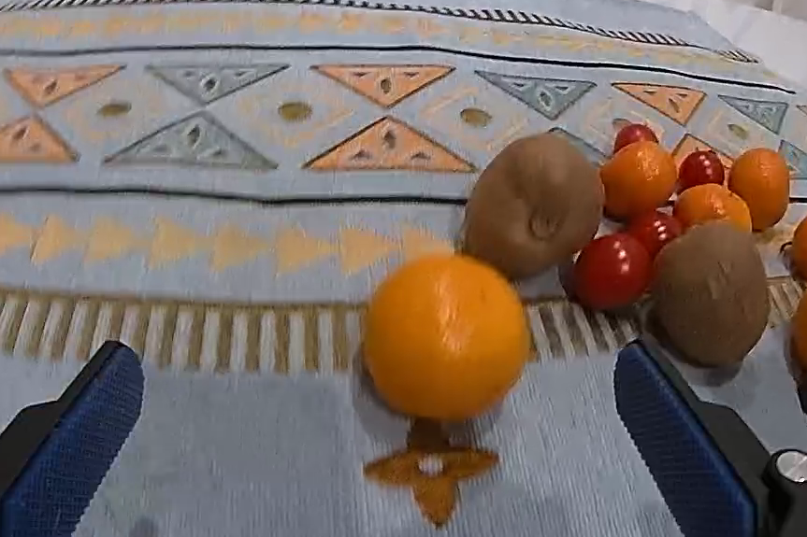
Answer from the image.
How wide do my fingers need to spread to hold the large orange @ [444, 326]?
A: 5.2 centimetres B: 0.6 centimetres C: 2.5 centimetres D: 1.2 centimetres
A
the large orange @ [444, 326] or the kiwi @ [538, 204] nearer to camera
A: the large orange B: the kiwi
A
